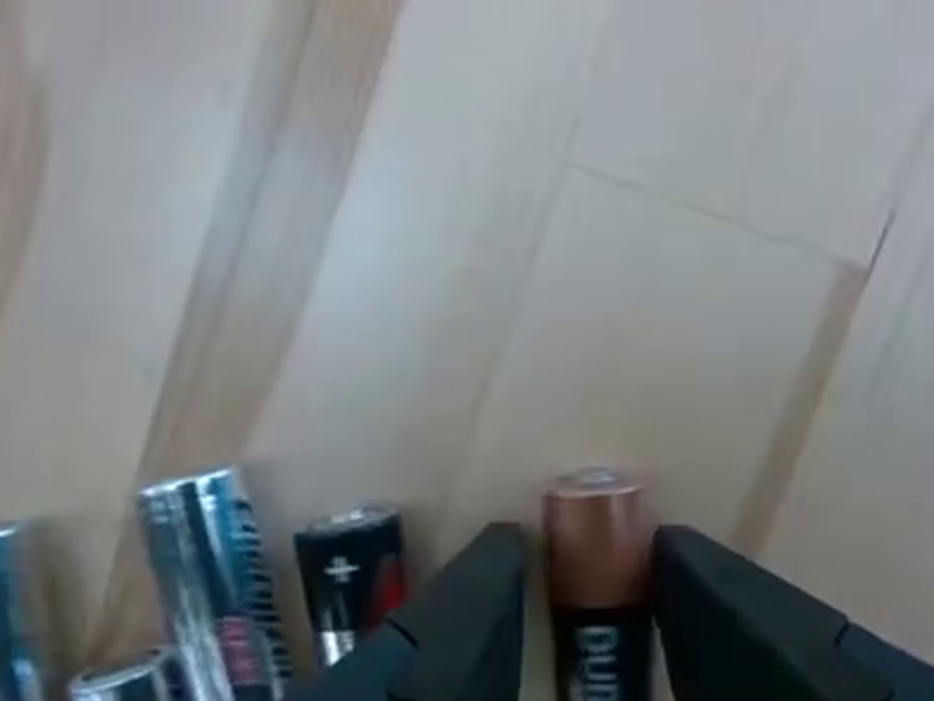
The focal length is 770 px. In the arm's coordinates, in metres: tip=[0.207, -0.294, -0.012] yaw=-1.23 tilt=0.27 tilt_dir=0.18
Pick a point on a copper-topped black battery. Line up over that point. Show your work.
Copper-topped black battery: at (597, 642)
Spot straight below the gripper: (586, 569)
Error right in the image: about -0.002 m
Error up in the image: about -0.005 m
Image right, in the arm's axes = (cos(yaw), sin(yaw)) = (cos(-1.23), sin(-1.23)) = (0.334, -0.942)
Image up, in the arm's axes = (-sin(yaw), cos(yaw)) = (0.942, 0.334)
Move = error right * image right + error up * image up = -0.002 * (0.334, -0.942) + (-0.005) * (0.942, 0.334) = (-0.005, 0.000) m
Goal = tip + move = (0.207, -0.294) + (-0.005, 0.000) = (0.202, -0.294) m
Length of the move = sqrt((-0.005)^2 + 0.000^2) = 0.005 m
Already lined up (within 0.02 m)? 0.005 < 0.02, so yes
